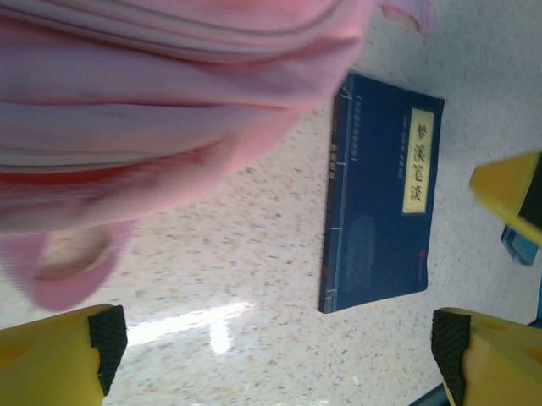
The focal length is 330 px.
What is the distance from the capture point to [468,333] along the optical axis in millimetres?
76

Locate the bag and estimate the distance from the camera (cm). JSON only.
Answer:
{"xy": [152, 110], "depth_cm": 10.4}

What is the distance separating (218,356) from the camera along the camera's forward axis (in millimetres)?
215

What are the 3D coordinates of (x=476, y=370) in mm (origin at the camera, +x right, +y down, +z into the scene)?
(46, 38, 73)

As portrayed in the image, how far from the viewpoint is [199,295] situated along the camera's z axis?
202 mm

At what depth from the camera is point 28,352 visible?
0.066m

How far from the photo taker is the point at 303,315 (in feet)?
0.833

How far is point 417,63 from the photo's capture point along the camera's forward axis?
0.299 m

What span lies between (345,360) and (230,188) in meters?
0.192

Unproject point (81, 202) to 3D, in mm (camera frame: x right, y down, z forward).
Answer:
(-61, 0, 105)

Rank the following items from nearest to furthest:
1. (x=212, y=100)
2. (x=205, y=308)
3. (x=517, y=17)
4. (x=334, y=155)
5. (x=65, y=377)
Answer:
(x=65, y=377) → (x=212, y=100) → (x=205, y=308) → (x=334, y=155) → (x=517, y=17)

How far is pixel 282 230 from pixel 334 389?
0.159 metres

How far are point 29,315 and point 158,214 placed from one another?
0.076m

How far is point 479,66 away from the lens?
1.191ft

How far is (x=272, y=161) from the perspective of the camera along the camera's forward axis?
0.221m

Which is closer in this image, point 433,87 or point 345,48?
point 345,48

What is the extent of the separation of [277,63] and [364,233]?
0.173m

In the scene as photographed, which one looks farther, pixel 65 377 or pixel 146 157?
pixel 146 157
